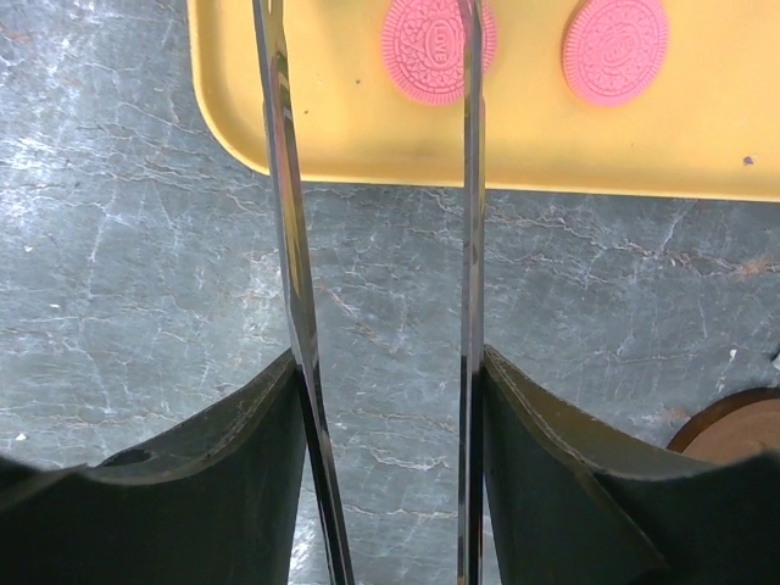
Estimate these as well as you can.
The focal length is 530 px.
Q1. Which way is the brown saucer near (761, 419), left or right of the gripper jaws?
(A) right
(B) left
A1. (A) right

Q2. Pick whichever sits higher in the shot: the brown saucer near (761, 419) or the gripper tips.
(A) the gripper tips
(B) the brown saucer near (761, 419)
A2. (A) the gripper tips

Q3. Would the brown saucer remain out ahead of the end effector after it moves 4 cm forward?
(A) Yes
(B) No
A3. (A) Yes

